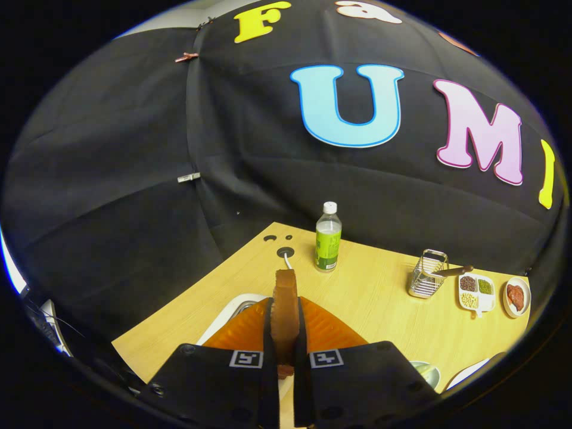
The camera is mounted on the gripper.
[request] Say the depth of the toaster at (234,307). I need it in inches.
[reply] 8.9in
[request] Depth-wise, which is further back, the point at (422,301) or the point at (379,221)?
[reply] the point at (379,221)
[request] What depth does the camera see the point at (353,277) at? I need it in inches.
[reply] 18.4in
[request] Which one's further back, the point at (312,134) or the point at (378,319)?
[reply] the point at (312,134)
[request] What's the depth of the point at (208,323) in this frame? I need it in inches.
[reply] 13.3in
